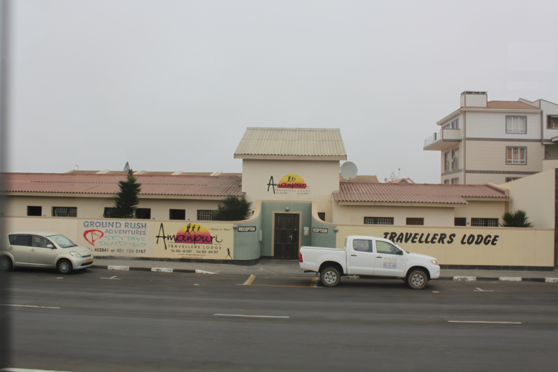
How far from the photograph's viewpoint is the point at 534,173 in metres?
38.7

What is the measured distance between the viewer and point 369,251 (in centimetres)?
1328

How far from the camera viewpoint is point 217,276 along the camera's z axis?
15.0 metres

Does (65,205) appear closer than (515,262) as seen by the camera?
No

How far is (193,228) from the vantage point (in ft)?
56.7

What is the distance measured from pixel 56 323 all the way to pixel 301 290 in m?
7.34

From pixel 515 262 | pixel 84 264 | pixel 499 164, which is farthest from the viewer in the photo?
pixel 499 164

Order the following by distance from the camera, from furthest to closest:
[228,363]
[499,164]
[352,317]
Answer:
1. [499,164]
2. [352,317]
3. [228,363]

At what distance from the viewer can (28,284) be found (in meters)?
12.0

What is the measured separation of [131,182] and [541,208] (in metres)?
21.5

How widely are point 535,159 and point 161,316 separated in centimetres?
4238

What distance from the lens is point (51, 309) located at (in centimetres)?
902

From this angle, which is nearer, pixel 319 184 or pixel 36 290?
pixel 36 290

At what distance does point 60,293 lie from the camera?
35.4 feet

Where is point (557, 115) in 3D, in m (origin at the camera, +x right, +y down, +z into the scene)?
(29.86, -7.52, 38.59)

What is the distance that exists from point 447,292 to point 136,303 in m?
10.3

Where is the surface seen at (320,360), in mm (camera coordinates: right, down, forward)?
(714, 3019, 6223)

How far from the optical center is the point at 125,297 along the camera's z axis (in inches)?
417

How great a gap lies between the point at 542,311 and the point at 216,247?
12.6 meters

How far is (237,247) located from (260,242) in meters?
2.30

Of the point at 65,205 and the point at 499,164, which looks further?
the point at 499,164

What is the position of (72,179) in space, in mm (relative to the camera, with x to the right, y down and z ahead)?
(-13481, -395, 23469)

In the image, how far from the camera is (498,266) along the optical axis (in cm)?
1723
